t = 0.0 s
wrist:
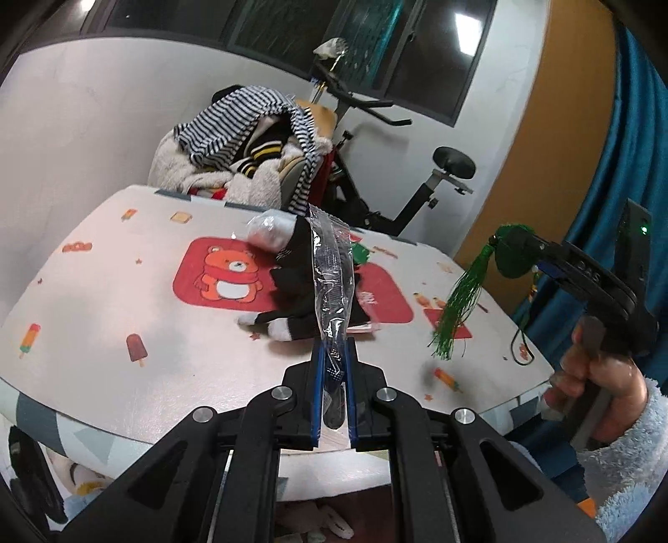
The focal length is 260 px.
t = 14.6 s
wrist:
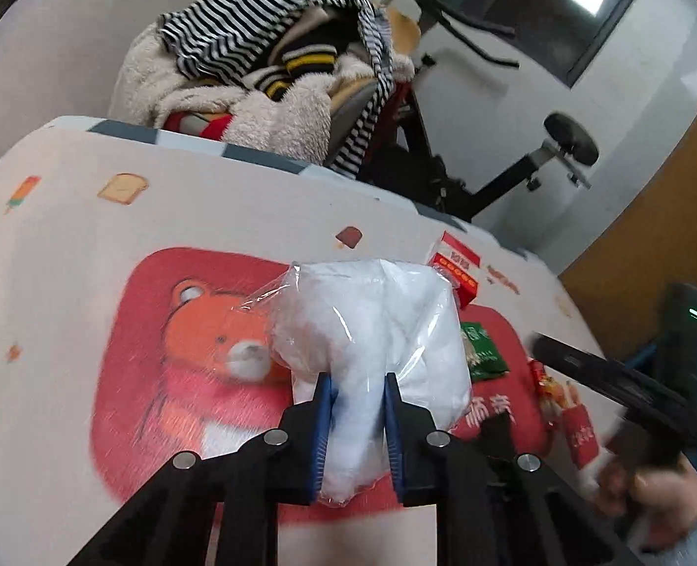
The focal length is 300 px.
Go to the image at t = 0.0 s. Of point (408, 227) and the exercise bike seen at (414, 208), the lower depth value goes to the exercise bike seen at (414, 208).
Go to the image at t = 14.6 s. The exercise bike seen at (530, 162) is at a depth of 0.76 metres.
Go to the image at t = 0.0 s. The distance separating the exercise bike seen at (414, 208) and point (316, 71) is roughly 0.86 metres.
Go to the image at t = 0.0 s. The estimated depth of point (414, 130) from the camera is 1.20 metres.
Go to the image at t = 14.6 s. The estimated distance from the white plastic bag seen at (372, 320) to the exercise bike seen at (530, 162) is 0.92 metres.
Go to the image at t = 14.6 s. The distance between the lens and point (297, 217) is 0.28 metres.
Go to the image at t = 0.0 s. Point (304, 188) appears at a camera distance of 0.83 metres.
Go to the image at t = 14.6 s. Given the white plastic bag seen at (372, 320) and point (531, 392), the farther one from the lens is point (531, 392).
